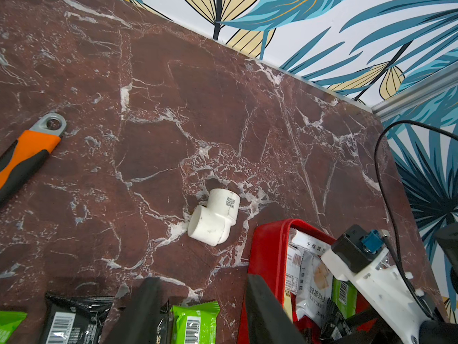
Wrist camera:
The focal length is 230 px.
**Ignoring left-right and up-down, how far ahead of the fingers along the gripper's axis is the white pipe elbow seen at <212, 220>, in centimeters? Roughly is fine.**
13

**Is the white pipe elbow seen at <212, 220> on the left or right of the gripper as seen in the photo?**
right

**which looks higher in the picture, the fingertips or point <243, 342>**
the fingertips

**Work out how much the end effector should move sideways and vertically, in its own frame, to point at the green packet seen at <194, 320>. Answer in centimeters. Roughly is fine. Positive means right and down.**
-1, 15

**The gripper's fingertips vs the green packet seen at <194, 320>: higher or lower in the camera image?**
higher

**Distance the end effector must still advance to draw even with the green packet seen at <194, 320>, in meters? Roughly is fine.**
0.07

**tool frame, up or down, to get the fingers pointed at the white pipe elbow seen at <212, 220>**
down

